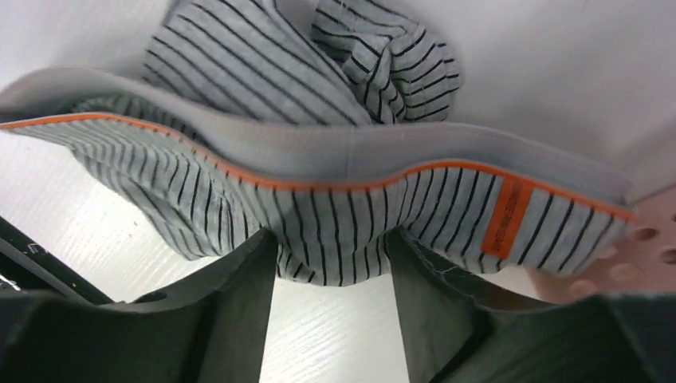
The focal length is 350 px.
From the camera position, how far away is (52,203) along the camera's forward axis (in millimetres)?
204

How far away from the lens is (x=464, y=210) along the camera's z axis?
13.9cm

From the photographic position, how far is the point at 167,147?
0.466ft

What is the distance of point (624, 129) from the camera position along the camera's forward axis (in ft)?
0.460

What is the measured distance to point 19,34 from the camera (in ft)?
0.533

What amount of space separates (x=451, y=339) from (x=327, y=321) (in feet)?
0.493

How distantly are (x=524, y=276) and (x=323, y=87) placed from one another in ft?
0.450

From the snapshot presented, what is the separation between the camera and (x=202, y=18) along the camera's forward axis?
13.3 cm

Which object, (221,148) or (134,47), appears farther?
(134,47)

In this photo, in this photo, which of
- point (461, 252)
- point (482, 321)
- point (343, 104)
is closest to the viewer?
point (482, 321)

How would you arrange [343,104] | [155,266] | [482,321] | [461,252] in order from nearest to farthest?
[482,321], [343,104], [461,252], [155,266]

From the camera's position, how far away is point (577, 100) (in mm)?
138

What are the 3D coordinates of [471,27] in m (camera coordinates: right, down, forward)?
(0.053, -0.064, 0.134)

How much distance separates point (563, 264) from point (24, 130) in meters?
0.243

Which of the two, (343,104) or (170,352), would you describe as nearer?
(170,352)

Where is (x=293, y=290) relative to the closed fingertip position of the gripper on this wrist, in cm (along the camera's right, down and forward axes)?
(-2.4, 4.1, 5.4)

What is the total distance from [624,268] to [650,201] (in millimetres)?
31

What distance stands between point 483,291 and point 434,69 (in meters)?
0.091

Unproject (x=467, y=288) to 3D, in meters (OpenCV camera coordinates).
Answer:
(0.031, 0.022, 0.081)

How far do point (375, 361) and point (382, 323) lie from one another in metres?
0.033

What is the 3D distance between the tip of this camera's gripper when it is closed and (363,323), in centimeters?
8.6

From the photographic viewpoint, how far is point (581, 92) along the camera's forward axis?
0.449 ft

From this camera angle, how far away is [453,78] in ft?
0.459

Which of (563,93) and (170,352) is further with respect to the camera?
(563,93)

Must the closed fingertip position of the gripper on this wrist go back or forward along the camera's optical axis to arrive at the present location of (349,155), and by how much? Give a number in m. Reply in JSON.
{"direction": "back", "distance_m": 0.031}

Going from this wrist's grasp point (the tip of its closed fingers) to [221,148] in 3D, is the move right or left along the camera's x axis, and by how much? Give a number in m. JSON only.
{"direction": "left", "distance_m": 0.041}

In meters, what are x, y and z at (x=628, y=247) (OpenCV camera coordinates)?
(0.119, 0.022, 0.139)
